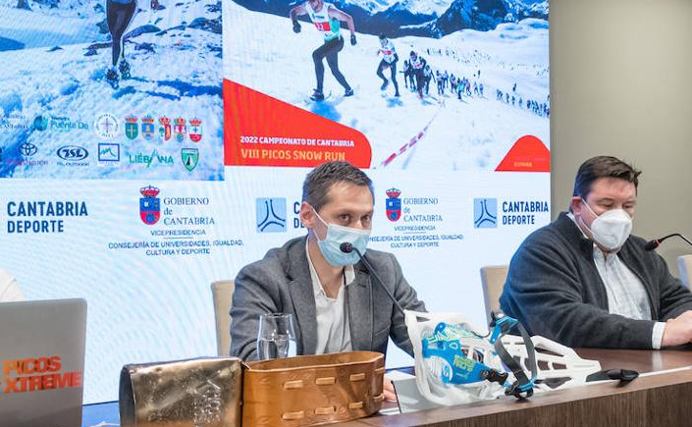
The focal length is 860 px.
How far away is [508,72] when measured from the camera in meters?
4.47

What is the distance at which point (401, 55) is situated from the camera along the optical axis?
4179 mm

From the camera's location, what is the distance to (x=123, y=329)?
3464mm

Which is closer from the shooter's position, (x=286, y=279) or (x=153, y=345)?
(x=286, y=279)

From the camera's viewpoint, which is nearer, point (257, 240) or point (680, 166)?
point (257, 240)

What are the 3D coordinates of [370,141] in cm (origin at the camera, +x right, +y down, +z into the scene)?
(12, -34, 410)

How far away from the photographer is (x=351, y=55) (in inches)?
160

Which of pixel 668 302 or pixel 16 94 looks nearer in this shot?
pixel 668 302

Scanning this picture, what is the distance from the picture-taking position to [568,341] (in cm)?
247

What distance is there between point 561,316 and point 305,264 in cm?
77

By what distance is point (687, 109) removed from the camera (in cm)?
509

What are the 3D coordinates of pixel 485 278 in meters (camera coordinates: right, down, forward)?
(0.53, 0.25, 3.26)

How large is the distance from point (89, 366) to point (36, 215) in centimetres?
63

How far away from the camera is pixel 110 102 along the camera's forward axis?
11.5ft

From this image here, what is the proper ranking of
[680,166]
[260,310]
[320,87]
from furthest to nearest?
[680,166], [320,87], [260,310]

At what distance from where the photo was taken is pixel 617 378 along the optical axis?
61.9 inches

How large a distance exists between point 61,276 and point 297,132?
4.03 ft

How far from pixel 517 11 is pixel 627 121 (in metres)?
0.96

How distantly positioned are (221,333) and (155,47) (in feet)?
5.00

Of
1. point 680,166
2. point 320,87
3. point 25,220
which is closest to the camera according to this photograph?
point 25,220

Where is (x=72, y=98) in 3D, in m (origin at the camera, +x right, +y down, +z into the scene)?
(-1.08, -0.45, 3.41)

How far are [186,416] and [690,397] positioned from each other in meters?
0.95

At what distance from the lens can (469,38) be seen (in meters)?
4.36
